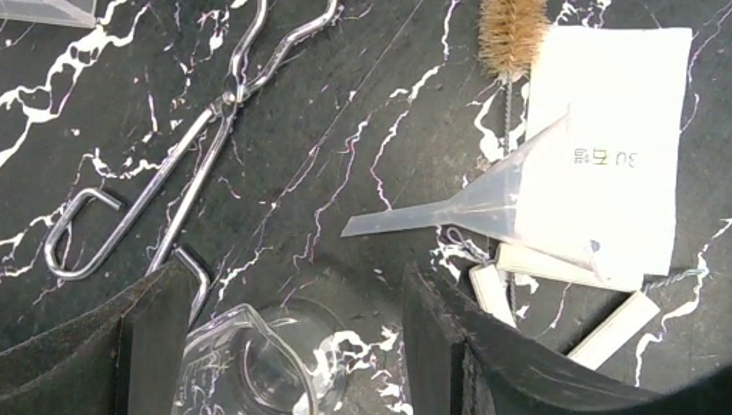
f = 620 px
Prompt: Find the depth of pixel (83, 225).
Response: about 28.8 cm

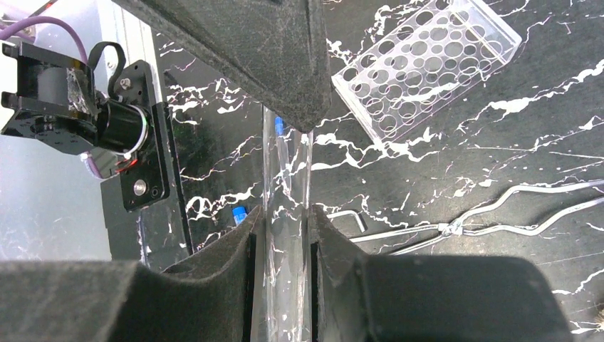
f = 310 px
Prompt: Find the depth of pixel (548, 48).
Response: about 25.1 cm

